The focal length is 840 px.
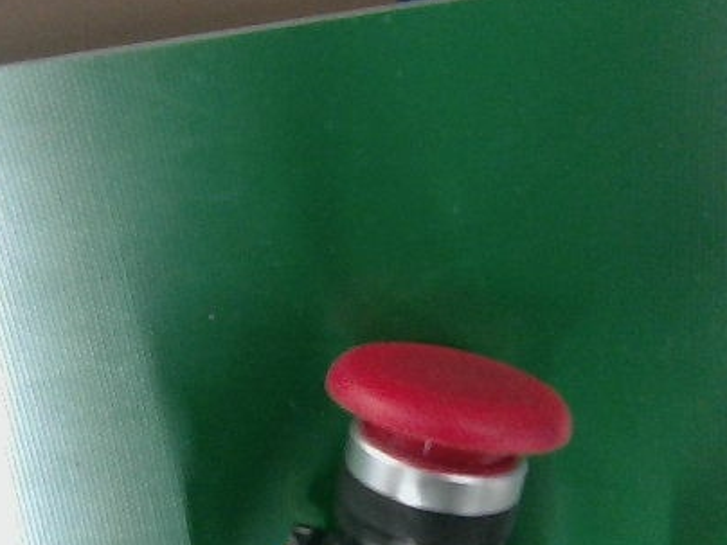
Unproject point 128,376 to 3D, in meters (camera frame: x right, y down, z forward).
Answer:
(-0.043, 0.019, 0.150)

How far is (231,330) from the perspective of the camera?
15.0cm

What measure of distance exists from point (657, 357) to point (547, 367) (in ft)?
0.065

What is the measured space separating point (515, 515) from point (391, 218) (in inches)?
2.38

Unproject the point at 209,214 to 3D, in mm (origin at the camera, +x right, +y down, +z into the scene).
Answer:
(-27, -10, 147)

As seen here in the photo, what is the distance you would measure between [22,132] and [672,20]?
0.111 m

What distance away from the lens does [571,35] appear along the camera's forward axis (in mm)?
144

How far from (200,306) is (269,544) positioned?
0.155 ft

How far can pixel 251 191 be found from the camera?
146 millimetres

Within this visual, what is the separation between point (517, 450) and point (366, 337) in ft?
0.114

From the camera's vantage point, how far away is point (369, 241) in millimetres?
148

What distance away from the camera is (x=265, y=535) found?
155mm

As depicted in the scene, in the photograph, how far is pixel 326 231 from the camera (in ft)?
0.484

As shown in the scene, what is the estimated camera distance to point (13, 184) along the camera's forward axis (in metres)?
0.144

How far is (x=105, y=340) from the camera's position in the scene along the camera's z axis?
0.149 metres

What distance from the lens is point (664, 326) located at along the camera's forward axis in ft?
0.499

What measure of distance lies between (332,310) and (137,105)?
1.91 inches

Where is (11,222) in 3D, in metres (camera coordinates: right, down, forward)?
(-0.062, -0.009, 0.145)
